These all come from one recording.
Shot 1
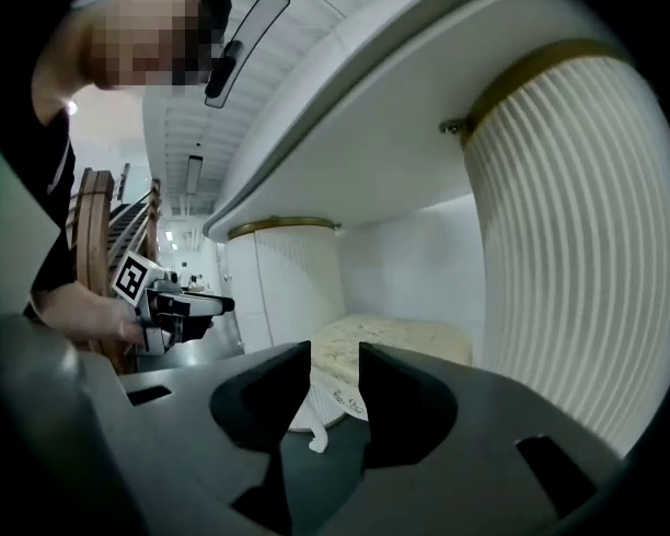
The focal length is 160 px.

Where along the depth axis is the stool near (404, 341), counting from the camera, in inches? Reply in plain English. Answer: The stool near (404, 341) is at a depth of 13.6 in.
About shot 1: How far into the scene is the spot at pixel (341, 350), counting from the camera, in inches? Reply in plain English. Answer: The distance between the lens and the spot at pixel (341, 350) is 13.4 in.
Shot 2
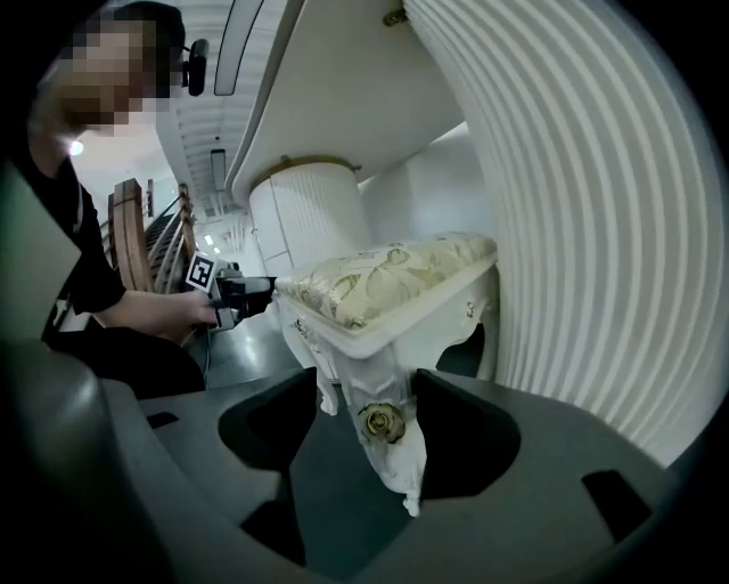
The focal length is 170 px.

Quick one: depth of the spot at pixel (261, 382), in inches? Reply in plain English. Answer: From where the picture was taken, the spot at pixel (261, 382) is about 2.5 in away.
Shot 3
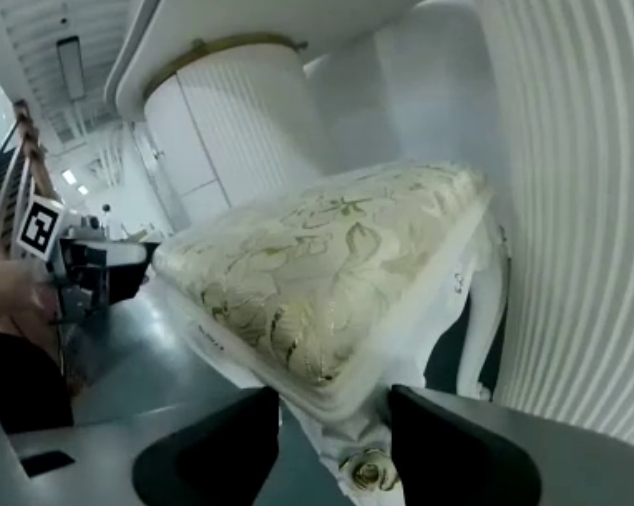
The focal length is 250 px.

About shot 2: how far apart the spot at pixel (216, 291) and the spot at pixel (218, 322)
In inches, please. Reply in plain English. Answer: A straight line from the spot at pixel (216, 291) to the spot at pixel (218, 322) would be 2.6 in long.
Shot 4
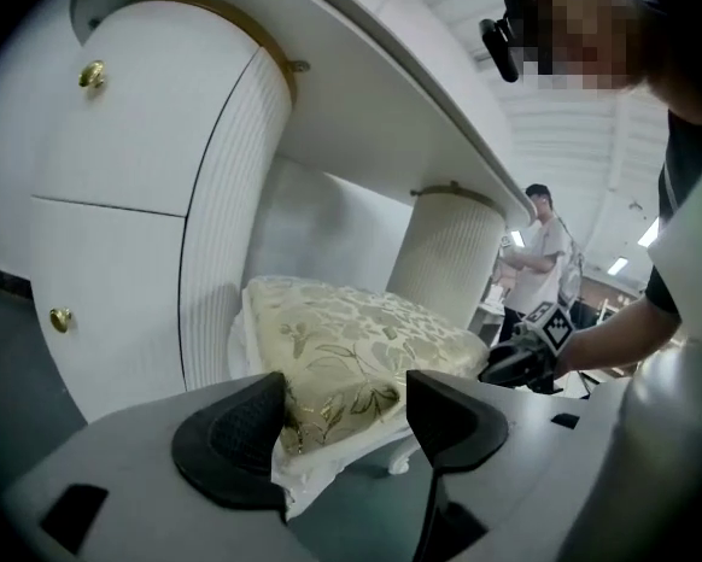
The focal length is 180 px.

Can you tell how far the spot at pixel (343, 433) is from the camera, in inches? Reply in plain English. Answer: The camera is separated from the spot at pixel (343, 433) by 2.9 in.
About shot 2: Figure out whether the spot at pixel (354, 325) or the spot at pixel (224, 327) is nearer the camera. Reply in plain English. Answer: Checking the spot at pixel (224, 327) against the spot at pixel (354, 325), the one with less depth is the spot at pixel (354, 325).
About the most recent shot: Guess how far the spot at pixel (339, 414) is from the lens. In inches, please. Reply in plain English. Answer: The camera is separated from the spot at pixel (339, 414) by 2.9 in.
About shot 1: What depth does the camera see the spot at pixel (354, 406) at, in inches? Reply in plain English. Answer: The camera depth at the spot at pixel (354, 406) is 9.4 in.
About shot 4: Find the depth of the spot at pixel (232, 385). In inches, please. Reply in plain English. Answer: The depth of the spot at pixel (232, 385) is 2.3 in.
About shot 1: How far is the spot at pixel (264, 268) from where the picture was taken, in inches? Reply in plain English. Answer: Looking through the camera, the spot at pixel (264, 268) is about 17.1 in away.
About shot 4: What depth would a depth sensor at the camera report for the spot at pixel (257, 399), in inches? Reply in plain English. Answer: The spot at pixel (257, 399) sits 2.3 in from the camera.
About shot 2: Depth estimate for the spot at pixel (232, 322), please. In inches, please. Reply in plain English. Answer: The estimated depth of the spot at pixel (232, 322) from the camera is 11.1 in.
